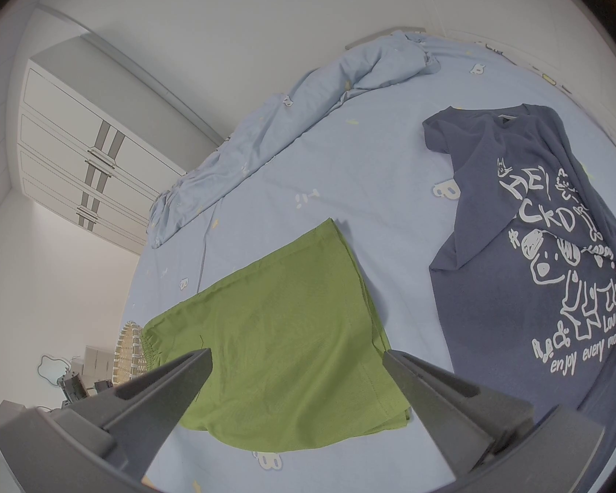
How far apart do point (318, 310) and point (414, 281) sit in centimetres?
11.3

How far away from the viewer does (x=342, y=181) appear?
312mm

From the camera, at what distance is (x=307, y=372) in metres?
0.17

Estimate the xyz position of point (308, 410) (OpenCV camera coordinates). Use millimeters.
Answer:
(4, 157, 145)

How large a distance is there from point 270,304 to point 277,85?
148.9 centimetres

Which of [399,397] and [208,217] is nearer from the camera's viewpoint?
[399,397]

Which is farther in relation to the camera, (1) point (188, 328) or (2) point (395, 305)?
(1) point (188, 328)

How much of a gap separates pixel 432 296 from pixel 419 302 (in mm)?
15

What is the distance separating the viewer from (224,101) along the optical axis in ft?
3.73

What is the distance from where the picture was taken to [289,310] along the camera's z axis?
231mm

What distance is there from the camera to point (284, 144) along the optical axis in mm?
484

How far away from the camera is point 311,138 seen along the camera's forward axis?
44.2cm

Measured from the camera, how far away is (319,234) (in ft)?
0.87

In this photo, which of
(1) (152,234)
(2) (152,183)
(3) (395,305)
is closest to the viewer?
(3) (395,305)

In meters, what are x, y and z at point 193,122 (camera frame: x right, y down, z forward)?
(-0.883, -1.005, 1.206)

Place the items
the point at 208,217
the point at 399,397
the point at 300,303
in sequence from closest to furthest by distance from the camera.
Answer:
the point at 399,397 → the point at 300,303 → the point at 208,217

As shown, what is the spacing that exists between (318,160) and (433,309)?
335mm

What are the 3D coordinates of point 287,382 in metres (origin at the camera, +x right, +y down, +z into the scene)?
(-0.021, 0.148, 0.177)

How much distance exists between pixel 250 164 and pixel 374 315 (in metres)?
0.50

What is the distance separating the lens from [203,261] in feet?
1.44

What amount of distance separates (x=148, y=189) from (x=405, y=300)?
164.4cm

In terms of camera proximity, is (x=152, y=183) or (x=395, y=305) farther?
(x=152, y=183)

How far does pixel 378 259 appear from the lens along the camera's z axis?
0.22 metres
